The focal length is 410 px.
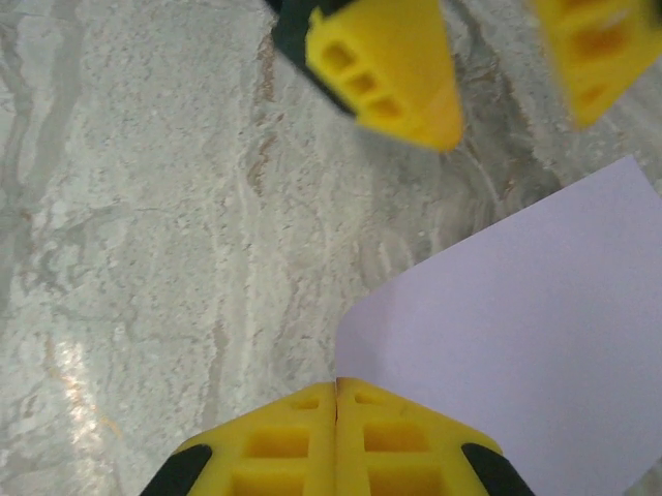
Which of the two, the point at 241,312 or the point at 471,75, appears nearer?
the point at 241,312

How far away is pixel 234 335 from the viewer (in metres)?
0.153

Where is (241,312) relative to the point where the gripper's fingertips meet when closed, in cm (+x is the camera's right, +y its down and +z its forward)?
(-3.6, -1.1, 6.3)

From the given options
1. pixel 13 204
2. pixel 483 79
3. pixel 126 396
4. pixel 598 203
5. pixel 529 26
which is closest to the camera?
pixel 126 396

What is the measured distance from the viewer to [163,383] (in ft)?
0.471

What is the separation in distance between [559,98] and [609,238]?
88mm

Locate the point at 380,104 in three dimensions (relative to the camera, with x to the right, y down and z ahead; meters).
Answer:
(0.015, -0.047, 0.131)

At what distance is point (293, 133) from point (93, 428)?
14.4cm

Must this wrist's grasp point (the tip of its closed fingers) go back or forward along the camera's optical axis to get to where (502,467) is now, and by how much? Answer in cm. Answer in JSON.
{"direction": "back", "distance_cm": 3.7}

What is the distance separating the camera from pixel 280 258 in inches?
6.59

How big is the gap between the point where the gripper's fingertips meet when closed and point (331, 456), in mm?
33

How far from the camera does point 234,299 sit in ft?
0.520

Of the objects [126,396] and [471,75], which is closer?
[126,396]

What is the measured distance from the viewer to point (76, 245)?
0.530 feet

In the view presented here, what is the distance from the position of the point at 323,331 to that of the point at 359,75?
0.092 meters

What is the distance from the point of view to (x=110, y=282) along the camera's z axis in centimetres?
15.7

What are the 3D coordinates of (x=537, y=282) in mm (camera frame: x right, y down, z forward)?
(87, 15, 171)

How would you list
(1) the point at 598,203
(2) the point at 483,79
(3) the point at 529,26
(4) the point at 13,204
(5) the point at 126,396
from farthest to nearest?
1. (3) the point at 529,26
2. (2) the point at 483,79
3. (1) the point at 598,203
4. (4) the point at 13,204
5. (5) the point at 126,396

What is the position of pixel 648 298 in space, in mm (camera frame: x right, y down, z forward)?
(135, 21, 171)

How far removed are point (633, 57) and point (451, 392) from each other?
4.61 inches

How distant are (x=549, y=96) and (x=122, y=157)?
0.223 m

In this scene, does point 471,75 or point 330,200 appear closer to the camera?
point 330,200

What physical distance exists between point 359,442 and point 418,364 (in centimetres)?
9.6

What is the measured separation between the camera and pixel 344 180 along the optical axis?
18.6cm

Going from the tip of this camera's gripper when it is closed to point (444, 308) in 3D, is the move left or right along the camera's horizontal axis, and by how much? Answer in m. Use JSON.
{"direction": "right", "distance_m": 0.045}

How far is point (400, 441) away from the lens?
72 millimetres

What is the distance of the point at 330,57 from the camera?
0.381ft
